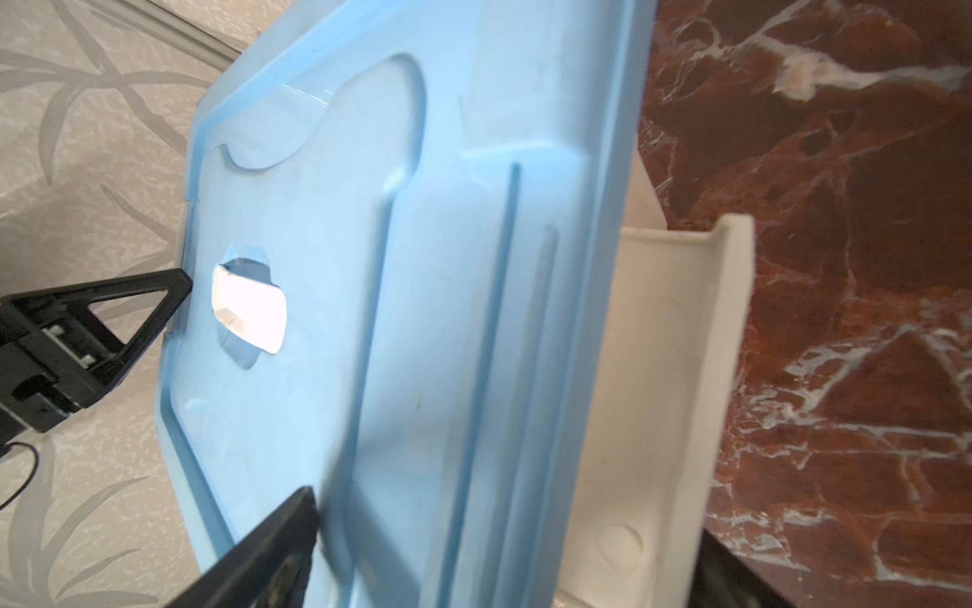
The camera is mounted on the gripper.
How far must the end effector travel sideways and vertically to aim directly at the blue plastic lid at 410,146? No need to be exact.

14 millimeters left, 82 millimeters up

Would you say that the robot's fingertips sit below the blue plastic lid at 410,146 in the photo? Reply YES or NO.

YES

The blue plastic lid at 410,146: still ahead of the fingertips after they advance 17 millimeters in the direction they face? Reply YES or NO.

YES

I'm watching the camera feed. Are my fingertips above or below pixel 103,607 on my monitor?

above

